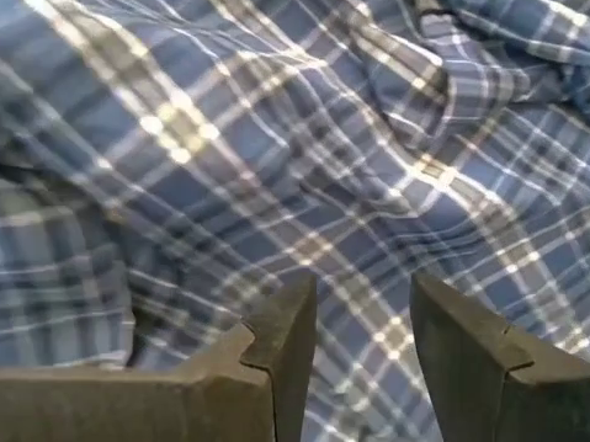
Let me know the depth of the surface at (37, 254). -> 0.211 m.
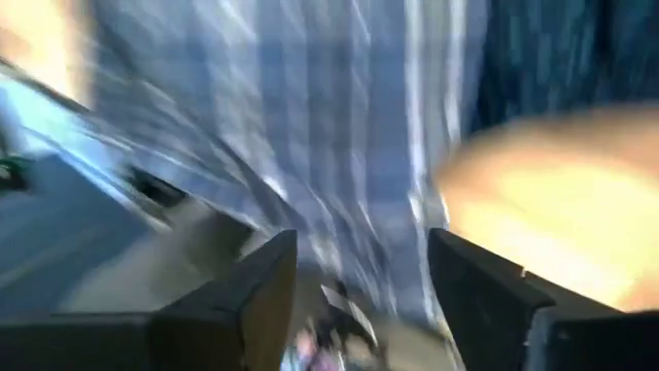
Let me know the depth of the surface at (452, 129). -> 0.205 m.
